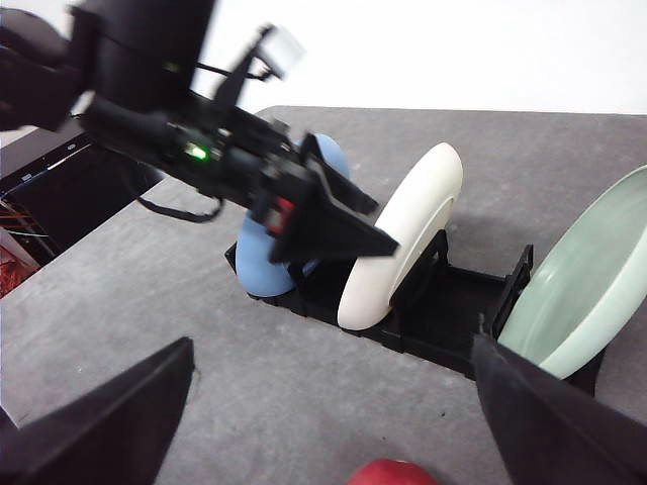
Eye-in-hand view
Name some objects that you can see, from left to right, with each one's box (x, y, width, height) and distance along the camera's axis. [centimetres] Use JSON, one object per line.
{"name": "blue plate", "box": [236, 134, 114, 163], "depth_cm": 47.5}
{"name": "white plate", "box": [338, 143, 125, 187], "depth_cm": 32.1}
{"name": "white plate", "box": [498, 166, 149, 212], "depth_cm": 37.4}

